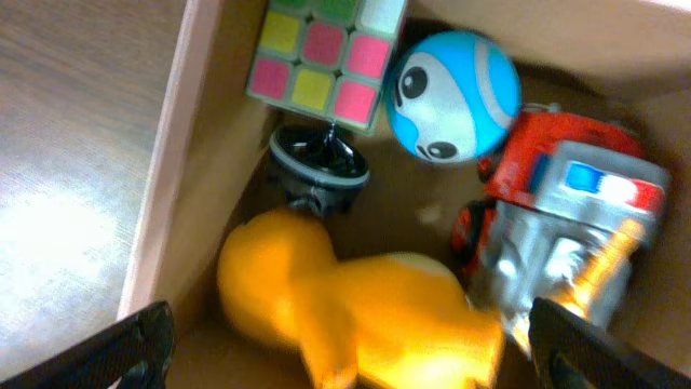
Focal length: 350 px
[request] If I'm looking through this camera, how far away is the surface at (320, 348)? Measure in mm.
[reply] 127 millimeters from the camera.
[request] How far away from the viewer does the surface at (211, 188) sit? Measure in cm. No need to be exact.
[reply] It's 15 centimeters away.
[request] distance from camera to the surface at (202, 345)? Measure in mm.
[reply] Estimated at 168 millimeters.
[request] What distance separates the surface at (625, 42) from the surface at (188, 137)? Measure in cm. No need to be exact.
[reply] Somewhere around 16 centimeters.
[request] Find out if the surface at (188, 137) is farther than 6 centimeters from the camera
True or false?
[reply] true
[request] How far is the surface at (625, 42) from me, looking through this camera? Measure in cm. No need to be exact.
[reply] It's roughly 12 centimeters from the lens.
